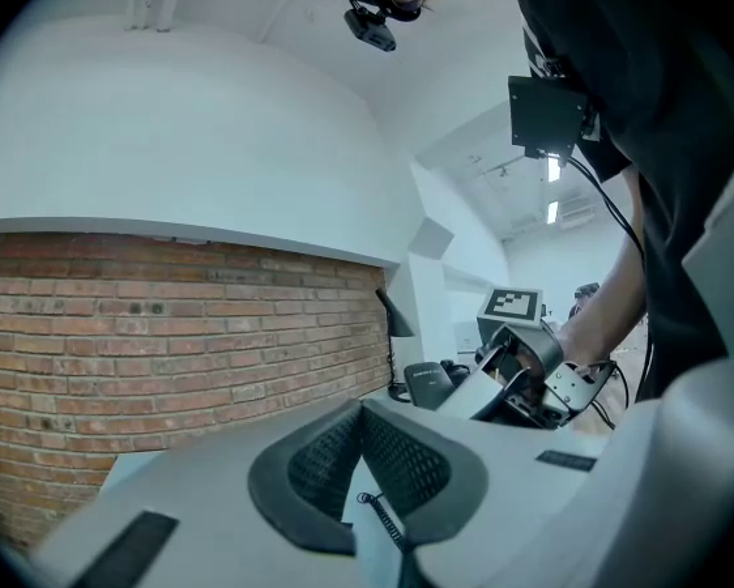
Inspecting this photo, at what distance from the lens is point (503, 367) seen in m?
0.150

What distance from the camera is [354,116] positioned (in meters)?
1.172

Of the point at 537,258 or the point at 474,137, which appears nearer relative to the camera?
the point at 474,137

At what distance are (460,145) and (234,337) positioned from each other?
5.617ft

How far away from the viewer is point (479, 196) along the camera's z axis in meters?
3.113

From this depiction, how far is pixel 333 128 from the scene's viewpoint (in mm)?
965

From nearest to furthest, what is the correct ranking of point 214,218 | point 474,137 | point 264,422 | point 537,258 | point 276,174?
point 214,218
point 264,422
point 276,174
point 474,137
point 537,258

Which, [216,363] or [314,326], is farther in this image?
[314,326]

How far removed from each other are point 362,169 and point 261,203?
2.269 ft

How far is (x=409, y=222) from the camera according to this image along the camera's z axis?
3.521 ft

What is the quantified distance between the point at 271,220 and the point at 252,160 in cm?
26.9

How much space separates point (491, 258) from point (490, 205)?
4.095 ft

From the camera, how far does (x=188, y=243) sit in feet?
1.732

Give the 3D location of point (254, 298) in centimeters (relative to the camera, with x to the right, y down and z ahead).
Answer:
(-41.6, 1.5, 66.4)

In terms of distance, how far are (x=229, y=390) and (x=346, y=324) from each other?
0.568m

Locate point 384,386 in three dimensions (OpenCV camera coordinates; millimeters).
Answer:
(99, 505, 1017)

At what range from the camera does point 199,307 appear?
52.6 cm

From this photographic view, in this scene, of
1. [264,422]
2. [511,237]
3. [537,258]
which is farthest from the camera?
[511,237]

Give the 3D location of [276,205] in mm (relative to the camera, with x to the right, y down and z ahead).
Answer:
(-325, -322, 640)

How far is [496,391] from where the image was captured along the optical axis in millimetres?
133

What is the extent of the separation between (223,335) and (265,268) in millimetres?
296

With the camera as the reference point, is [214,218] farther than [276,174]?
No

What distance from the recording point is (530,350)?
0.137 m
